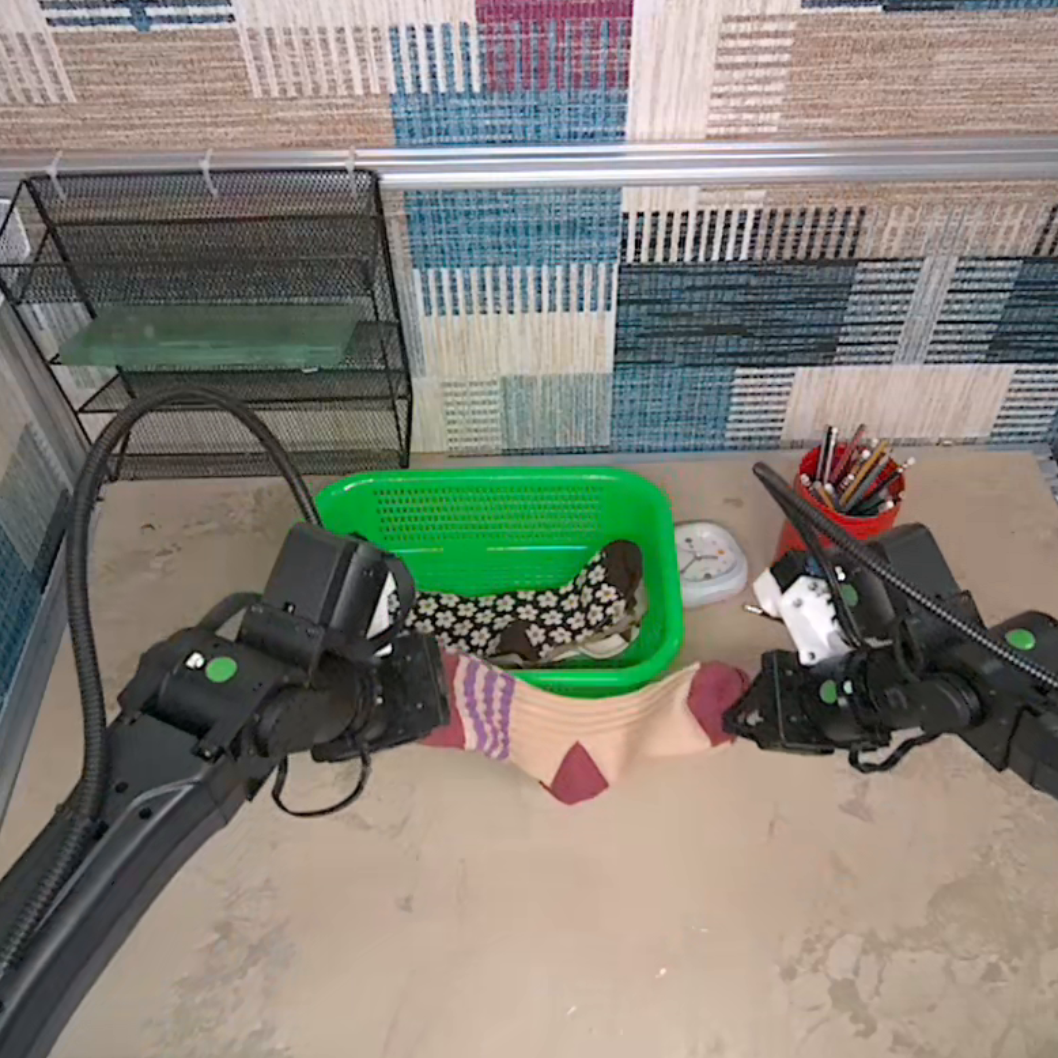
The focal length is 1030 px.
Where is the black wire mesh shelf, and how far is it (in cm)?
(207, 316), 108.5 cm
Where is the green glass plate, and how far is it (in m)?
(306, 335), 1.086 m
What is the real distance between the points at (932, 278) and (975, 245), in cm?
5.3
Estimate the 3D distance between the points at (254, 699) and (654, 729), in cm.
39.1
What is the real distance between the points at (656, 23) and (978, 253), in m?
0.427
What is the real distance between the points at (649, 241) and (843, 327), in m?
0.249
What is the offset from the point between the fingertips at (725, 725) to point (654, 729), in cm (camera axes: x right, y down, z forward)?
-5.3, 0.6, 1.7
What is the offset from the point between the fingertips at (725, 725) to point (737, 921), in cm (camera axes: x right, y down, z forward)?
2.4, 17.9, 7.8
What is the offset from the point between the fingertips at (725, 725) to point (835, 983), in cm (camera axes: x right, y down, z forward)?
10.0, 22.2, 5.2
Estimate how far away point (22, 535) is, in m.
1.133
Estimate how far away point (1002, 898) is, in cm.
89.6
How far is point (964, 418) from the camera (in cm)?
124.0
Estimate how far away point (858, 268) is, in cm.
108.9
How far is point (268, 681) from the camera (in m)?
0.512
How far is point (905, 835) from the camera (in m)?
0.933
